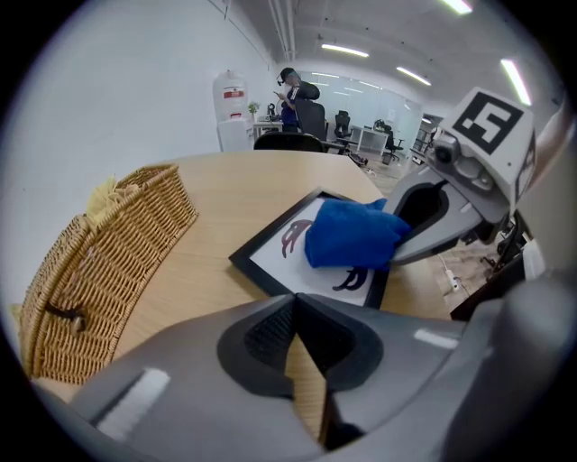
range the surface at [401, 223] to the surface at [373, 246] = 3.9 cm
nearer item, the surface at [380, 247] vs the surface at [254, 197] = the surface at [380, 247]
viewer distance to the cloth at pixel [352, 235] = 11.1 cm
camera range to the surface at [314, 167] = 34.9 cm
depth at the surface at [373, 246] = 10.9 cm
the surface at [288, 249] vs the surface at [401, 223] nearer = the surface at [401, 223]
